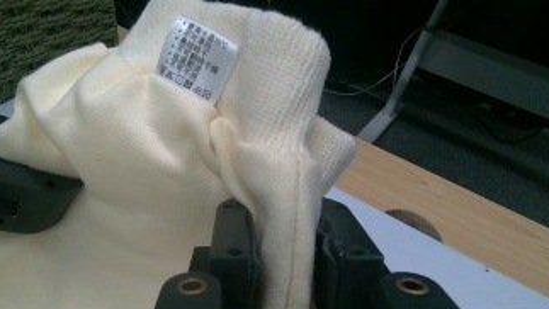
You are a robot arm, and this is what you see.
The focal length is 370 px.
Query: Please work out how wide the white care label is. I need it in cm. No need to be exact. Don't use digits.
Result: Two centimetres
